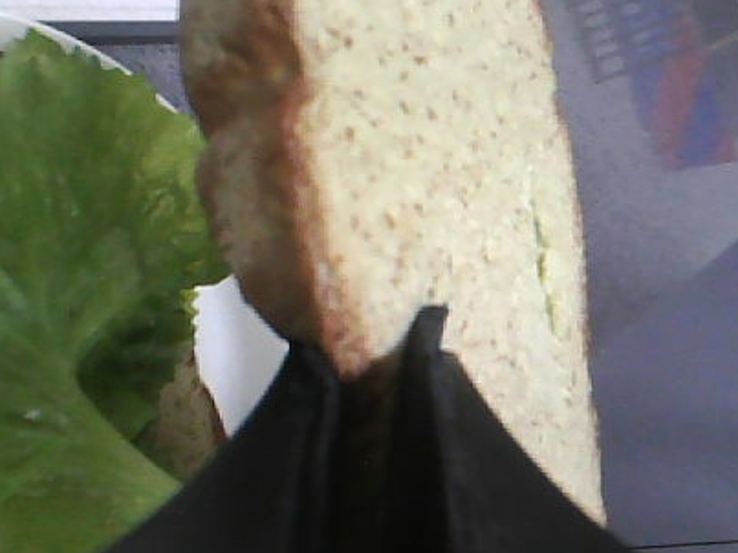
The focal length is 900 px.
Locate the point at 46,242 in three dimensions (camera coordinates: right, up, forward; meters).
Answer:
(-0.078, 0.008, 0.219)

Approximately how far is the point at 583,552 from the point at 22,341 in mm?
165

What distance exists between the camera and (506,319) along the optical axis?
0.463 feet

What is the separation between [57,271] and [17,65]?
54 millimetres

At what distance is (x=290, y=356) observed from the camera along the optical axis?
113 mm

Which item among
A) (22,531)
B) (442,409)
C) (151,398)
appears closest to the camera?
(442,409)

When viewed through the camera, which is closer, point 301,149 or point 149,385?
point 301,149

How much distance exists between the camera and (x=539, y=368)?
0.150m

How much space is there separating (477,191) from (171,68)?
21.0 cm

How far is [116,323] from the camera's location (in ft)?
0.756

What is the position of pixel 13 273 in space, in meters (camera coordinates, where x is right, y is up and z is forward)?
(-0.083, 0.001, 0.212)

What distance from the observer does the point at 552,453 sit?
0.152m

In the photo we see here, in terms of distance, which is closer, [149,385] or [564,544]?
[564,544]

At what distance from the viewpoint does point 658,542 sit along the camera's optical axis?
3.729ft

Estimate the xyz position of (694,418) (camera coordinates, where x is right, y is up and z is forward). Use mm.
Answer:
(382, -165, 1068)

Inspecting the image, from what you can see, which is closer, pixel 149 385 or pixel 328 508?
pixel 328 508

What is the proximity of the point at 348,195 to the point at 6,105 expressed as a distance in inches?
5.59

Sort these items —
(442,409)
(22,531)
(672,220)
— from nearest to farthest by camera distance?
1. (442,409)
2. (22,531)
3. (672,220)

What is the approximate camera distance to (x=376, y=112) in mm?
115

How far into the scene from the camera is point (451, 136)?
129 mm

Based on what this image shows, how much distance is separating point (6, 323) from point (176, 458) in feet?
0.218

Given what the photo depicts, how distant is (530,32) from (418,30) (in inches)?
1.28

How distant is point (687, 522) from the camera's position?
43.61 inches
